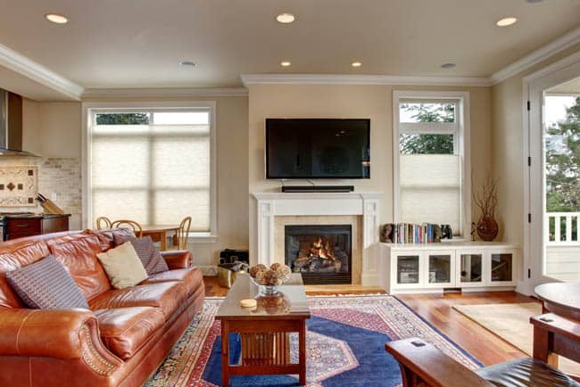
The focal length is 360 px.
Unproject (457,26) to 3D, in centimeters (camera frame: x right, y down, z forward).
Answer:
(151, -152, 326)

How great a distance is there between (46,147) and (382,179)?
4826 millimetres

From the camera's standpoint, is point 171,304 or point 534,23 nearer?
point 171,304

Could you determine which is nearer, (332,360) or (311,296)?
(332,360)

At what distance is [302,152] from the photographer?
4542 millimetres

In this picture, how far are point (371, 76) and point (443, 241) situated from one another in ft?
7.59

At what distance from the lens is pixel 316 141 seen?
14.9 ft

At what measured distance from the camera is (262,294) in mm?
2531

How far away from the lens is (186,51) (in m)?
3.75

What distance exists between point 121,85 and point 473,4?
4.33 metres

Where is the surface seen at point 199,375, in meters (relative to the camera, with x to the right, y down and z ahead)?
(-0.58, 1.16, 2.30)

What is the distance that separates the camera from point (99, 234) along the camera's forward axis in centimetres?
308

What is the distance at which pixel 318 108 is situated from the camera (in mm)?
4666

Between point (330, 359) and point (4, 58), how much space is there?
14.1 ft

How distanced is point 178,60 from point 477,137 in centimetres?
392

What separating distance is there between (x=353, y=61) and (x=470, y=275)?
9.58 feet

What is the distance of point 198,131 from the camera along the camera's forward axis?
526 centimetres

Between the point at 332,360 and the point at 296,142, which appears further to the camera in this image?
the point at 296,142

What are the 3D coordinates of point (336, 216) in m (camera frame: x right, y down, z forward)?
(0.60, 0.29, 4.62)

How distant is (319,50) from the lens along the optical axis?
376 cm

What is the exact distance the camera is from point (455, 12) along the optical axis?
300 centimetres

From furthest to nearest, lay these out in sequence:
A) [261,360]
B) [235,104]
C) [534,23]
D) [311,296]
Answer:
1. [235,104]
2. [311,296]
3. [534,23]
4. [261,360]

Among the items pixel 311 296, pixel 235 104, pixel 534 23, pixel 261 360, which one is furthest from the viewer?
pixel 235 104
